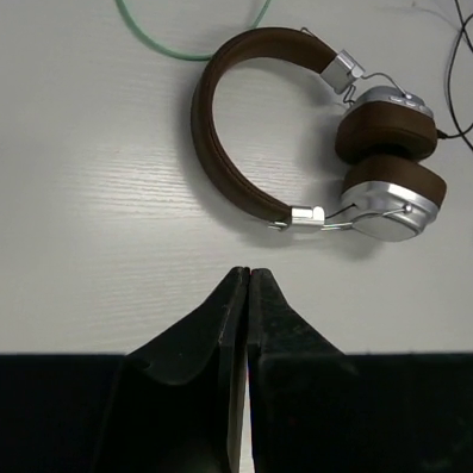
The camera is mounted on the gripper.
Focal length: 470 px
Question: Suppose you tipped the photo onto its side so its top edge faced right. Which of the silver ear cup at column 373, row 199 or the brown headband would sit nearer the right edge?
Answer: the brown headband

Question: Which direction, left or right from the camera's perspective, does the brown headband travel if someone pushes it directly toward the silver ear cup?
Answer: right

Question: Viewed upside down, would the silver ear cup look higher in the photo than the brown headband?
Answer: yes

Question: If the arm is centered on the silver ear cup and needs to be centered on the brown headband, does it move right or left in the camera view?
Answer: left

